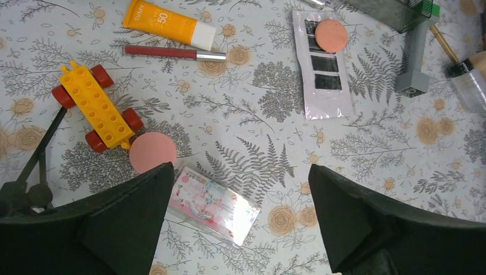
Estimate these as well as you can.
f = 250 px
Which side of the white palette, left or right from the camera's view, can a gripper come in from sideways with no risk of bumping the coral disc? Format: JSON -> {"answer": "right"}
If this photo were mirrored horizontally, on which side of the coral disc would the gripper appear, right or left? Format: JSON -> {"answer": "left"}
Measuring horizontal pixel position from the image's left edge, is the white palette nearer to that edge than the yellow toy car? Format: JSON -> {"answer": "no"}
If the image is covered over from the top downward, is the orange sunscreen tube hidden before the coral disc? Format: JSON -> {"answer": "yes"}
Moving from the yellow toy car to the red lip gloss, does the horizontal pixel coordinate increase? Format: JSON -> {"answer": "yes"}
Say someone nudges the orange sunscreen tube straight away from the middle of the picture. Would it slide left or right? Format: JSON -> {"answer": "left"}
